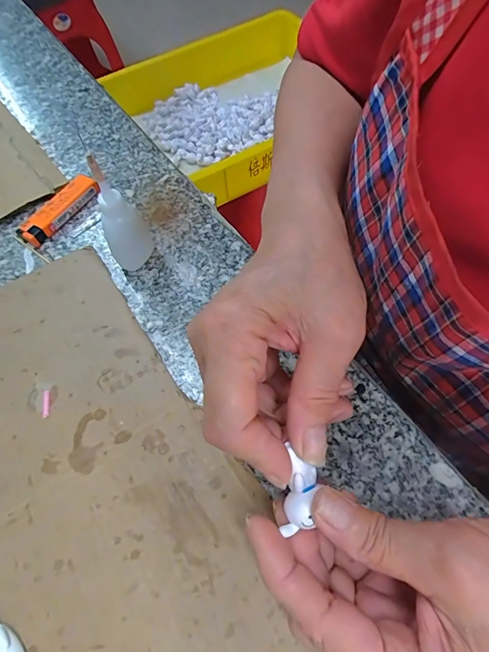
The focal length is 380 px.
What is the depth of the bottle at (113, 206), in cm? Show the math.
Edges: (86, 151), (136, 271)
Real span: about 9.1 cm
Span in the image = sqrt((136 - 86)^2 + (271 - 151)^2) = 130 px
Distance = focal length * real span / span in the image = 380 * 9.1 / 130 = 26.6 cm
